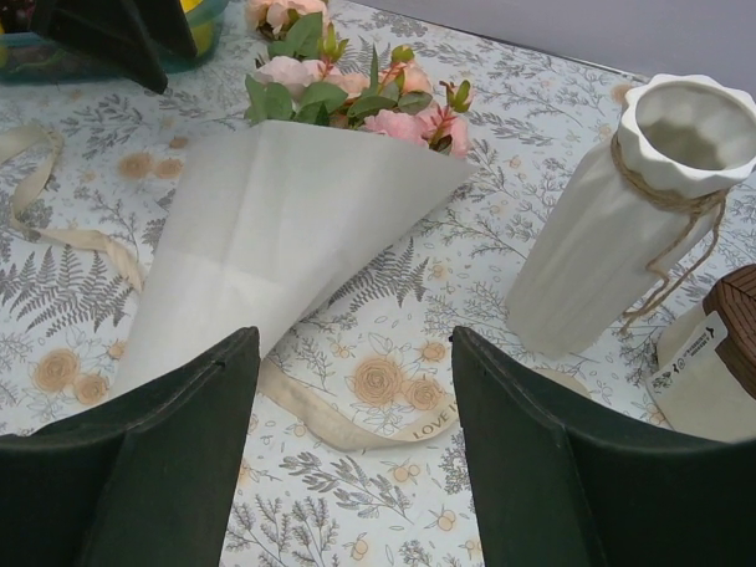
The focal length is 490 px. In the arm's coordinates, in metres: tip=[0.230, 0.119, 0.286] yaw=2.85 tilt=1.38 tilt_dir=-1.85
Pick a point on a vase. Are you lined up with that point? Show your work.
Vase: at (685, 126)
Spot straight below the gripper: (374, 466)
Error right in the image ~ 0.175 m
Error up in the image ~ 0.142 m
Image right, in the arm's axes = (cos(yaw), sin(yaw)) = (cos(2.85), sin(2.85)) = (-0.958, 0.287)
Image up, in the arm's axes = (-sin(yaw), cos(yaw)) = (-0.287, -0.958)
Move = error right * image right + error up * image up = 0.175 * (-0.958, 0.287) + 0.142 * (-0.287, -0.958) = (-0.208, -0.086) m
Target = tip + move = (0.230, 0.119) + (-0.208, -0.086) = (0.022, 0.033) m
Length of the move = sqrt((-0.208)**2 + (-0.086)**2) = 0.225 m
Lined up (within 0.02 m)? 0.225 >= 0.02, so no
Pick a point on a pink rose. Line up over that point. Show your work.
Pink rose: at (401, 126)
Spot straight below the gripper: (374, 466)
Error right in the image ~ 0.031 m
Error up in the image ~ 0.291 m
Image right, in the arm's axes = (cos(yaw), sin(yaw)) = (cos(2.85), sin(2.85)) = (-0.958, 0.287)
Image up, in the arm's axes = (-sin(yaw), cos(yaw)) = (-0.287, -0.958)
Move = error right * image right + error up * image up = 0.031 * (-0.958, 0.287) + 0.291 * (-0.287, -0.958) = (-0.113, -0.270) m
Target = tip + move = (0.230, 0.119) + (-0.113, -0.270) = (0.117, -0.151) m
Length of the move = sqrt((-0.113)**2 + (-0.270)**2) = 0.293 m
Lined up already (within 0.02 m)? 0.293 >= 0.02, so no
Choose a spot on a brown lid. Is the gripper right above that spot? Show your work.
Brown lid: at (732, 296)
Spot straight below the gripper: (374, 466)
Error right in the image ~ 0.249 m
Error up in the image ~ 0.092 m
Image right, in the arm's axes = (cos(yaw), sin(yaw)) = (cos(2.85), sin(2.85)) = (-0.958, 0.287)
Image up, in the arm's axes = (-sin(yaw), cos(yaw)) = (-0.287, -0.958)
Move = error right * image right + error up * image up = 0.249 * (-0.958, 0.287) + 0.092 * (-0.287, -0.958) = (-0.265, -0.017) m
Target = tip + move = (0.230, 0.119) + (-0.265, -0.017) = (-0.035, 0.102) m
Length of the move = sqrt((-0.265)**2 + (-0.017)**2) = 0.266 m
Lined up (within 0.02 m)? 0.266 >= 0.02, so no
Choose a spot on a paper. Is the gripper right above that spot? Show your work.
Paper: at (287, 207)
Spot straight below the gripper: (374, 466)
Error right in the image ~ -0.063 m
Error up in the image ~ 0.177 m
Image right, in the arm's axes = (cos(yaw), sin(yaw)) = (cos(2.85), sin(2.85)) = (-0.958, 0.287)
Image up, in the arm's axes = (-sin(yaw), cos(yaw)) = (-0.287, -0.958)
Move = error right * image right + error up * image up = -0.063 * (-0.958, 0.287) + 0.177 * (-0.287, -0.958) = (0.010, -0.188) m
Target = tip + move = (0.230, 0.119) + (0.010, -0.188) = (0.240, -0.069) m
Length of the move = sqrt(0.010**2 + (-0.188)**2) = 0.188 m
Lined up (within 0.02 m)? 0.188 >= 0.02, so no
